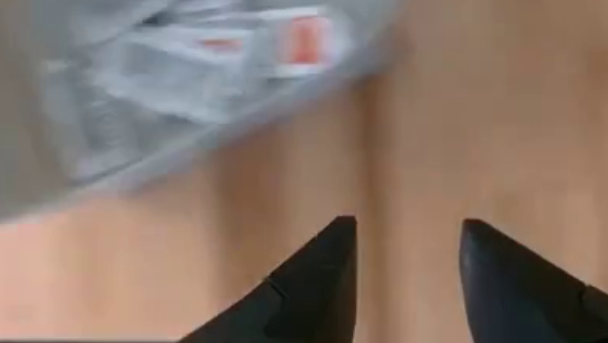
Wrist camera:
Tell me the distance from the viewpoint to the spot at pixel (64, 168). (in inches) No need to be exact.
approximately 10 inches
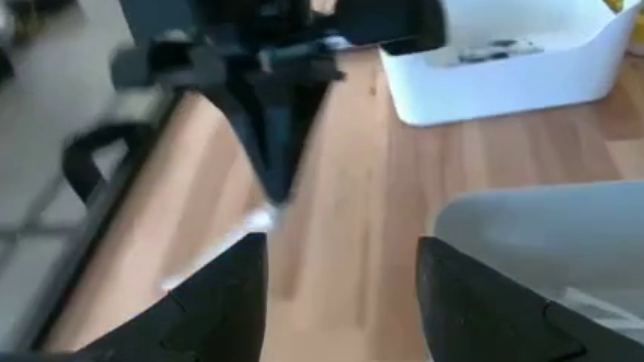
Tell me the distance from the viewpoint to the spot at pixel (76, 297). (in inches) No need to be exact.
approximately 15 inches
